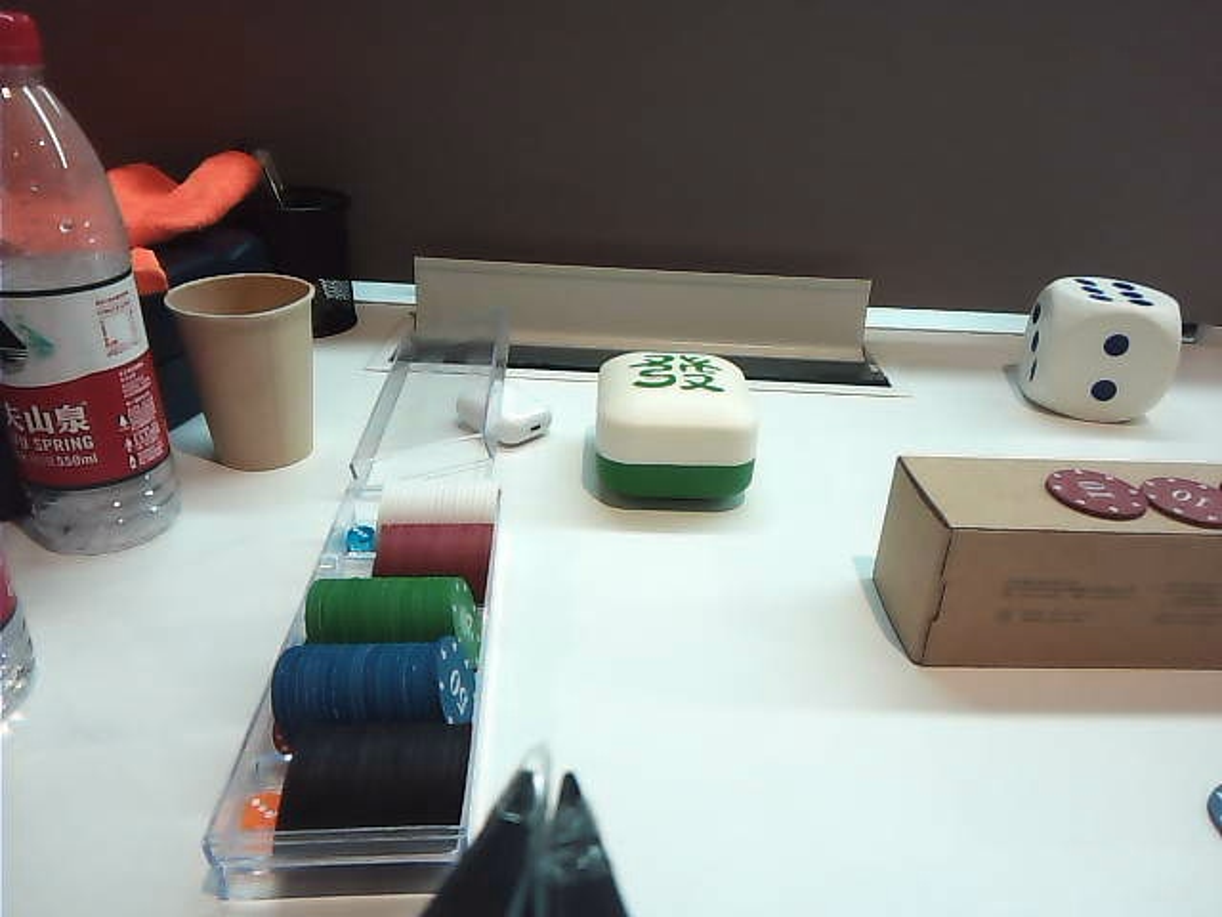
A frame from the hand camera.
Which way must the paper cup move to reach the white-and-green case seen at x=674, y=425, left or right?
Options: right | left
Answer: right
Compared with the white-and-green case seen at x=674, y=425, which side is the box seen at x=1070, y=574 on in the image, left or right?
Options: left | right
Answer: right
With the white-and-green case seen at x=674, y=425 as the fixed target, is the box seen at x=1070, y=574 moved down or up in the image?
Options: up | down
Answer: up
